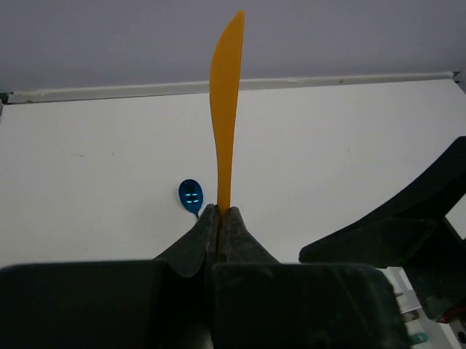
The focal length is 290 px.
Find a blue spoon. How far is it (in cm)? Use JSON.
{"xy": [190, 190], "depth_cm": 46.5}
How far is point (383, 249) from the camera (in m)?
0.192
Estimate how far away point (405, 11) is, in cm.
61.8
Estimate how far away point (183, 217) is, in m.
0.461
